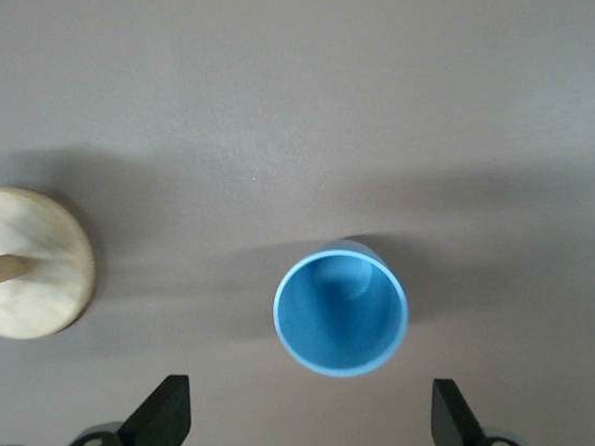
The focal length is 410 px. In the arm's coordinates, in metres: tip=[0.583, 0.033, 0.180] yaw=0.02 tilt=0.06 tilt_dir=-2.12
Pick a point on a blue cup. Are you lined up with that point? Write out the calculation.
Blue cup: at (340, 305)
Going straight down, the gripper lands at: (332, 289)
Offset right in the image: about 0.007 m
Offset up in the image: about -0.012 m
Image right, in the arm's axes = (cos(yaw), sin(yaw)) = (cos(0.02), sin(0.02)) = (1.000, 0.020)
Image up, in the arm's axes = (-sin(yaw), cos(yaw)) = (-0.020, 1.000)
Move = offset right * image right + offset up * image up = 0.007 * (1.000, 0.020) + (-0.012) * (-0.020, 1.000) = (0.007, -0.012) m
Goal = tip + move = (0.583, 0.033) + (0.007, -0.012) = (0.590, 0.021) m
Distance to move = sqrt(0.007^2 + (-0.012)^2) = 0.014 m
Lined up (within 0.02 m)? 0.014 < 0.02, so yes
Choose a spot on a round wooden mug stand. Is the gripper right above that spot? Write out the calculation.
Round wooden mug stand: at (45, 271)
Going straight down, the gripper lands at: (332, 289)
Offset right in the image: about -0.239 m
Offset up in the image: about 0.023 m
Image right, in the arm's axes = (cos(yaw), sin(yaw)) = (cos(0.02), sin(0.02)) = (1.000, 0.020)
Image up, in the arm's axes = (-sin(yaw), cos(yaw)) = (-0.020, 1.000)
Move = offset right * image right + offset up * image up = -0.239 * (1.000, 0.020) + 0.023 * (-0.020, 1.000) = (-0.239, 0.018) m
Goal = tip + move = (0.583, 0.033) + (-0.239, 0.018) = (0.344, 0.051) m
Distance to move = sqrt((-0.239)^2 + 0.018^2) = 0.240 m
Lined up (within 0.02 m)? 0.240 >= 0.02, so no
